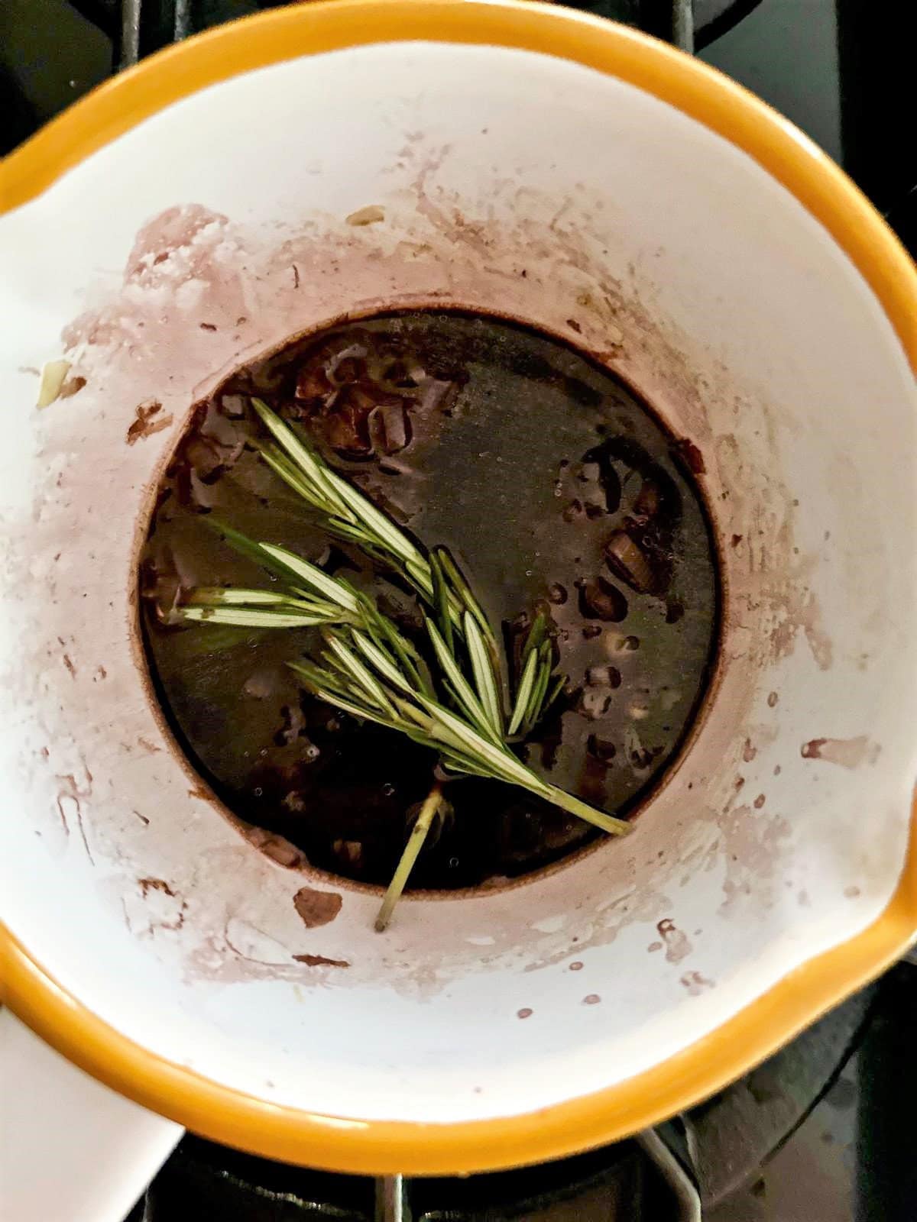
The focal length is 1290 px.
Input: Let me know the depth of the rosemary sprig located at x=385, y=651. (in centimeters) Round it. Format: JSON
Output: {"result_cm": 23}
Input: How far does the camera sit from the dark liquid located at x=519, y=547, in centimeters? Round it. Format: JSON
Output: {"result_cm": 24}
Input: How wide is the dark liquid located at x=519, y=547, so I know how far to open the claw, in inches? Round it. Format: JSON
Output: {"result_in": 4}
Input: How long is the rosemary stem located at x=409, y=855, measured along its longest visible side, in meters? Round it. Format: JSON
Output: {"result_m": 0.03}
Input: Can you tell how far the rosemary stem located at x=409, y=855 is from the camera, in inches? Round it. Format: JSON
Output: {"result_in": 9}
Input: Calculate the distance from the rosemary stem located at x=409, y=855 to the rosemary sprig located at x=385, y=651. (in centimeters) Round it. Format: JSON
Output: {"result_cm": 4}
